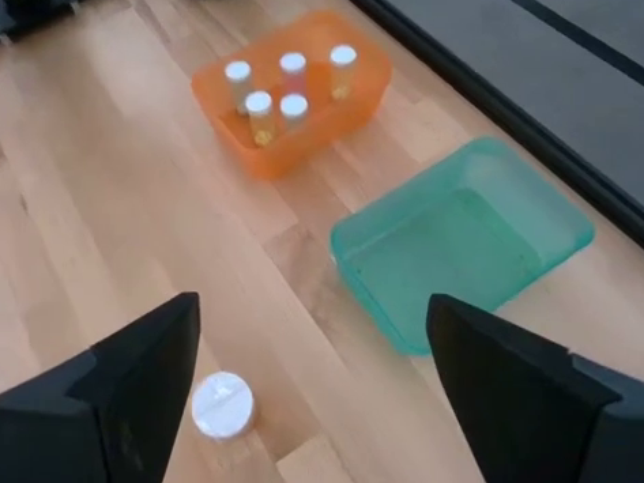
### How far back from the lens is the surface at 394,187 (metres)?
0.477 m.

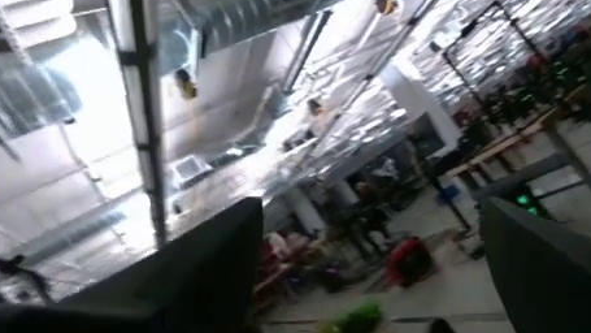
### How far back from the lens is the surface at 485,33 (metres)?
4.239 m.

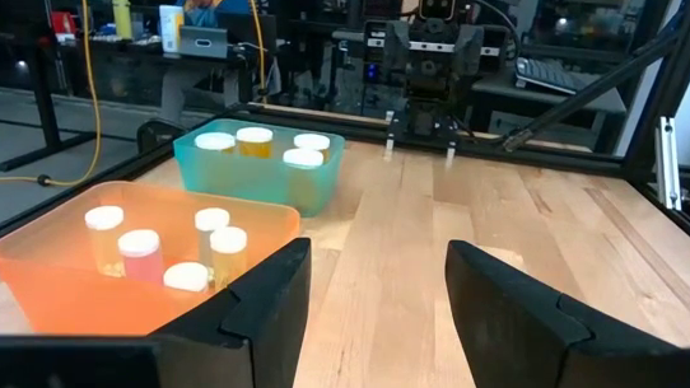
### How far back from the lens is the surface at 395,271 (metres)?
0.398 m.

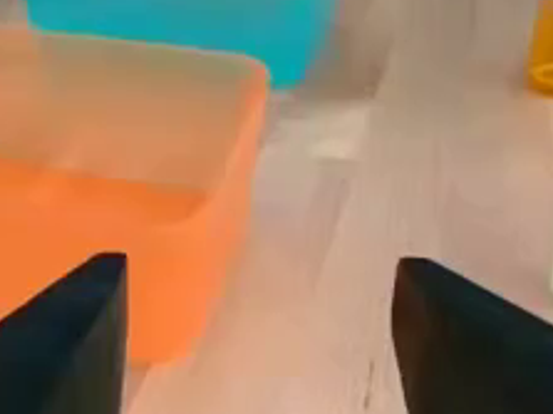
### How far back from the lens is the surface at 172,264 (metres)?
0.238 m.

